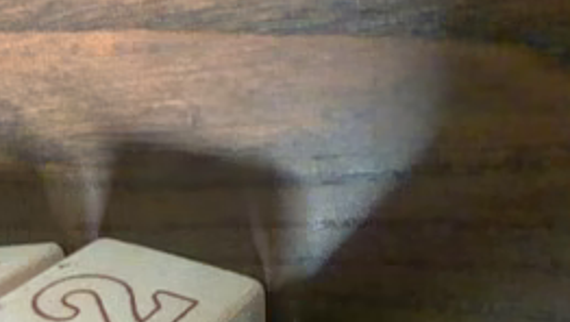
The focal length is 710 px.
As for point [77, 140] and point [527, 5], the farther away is point [77, 140].
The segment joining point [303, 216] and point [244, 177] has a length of 0.009 meters.
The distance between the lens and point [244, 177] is 0.093 meters.
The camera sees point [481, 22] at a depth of 0.074 meters.
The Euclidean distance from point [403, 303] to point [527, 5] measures 0.038 meters.
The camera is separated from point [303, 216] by 0.091 meters.
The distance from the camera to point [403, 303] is 0.088 meters.
